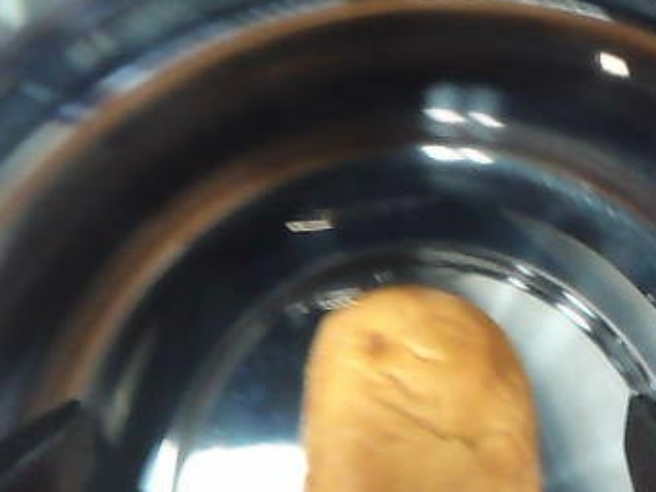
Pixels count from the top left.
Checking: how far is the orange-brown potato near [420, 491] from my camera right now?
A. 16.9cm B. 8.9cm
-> A. 16.9cm
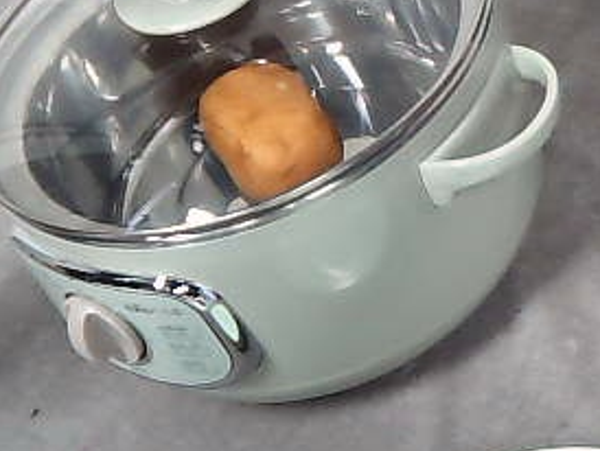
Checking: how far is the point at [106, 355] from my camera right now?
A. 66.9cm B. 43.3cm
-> B. 43.3cm
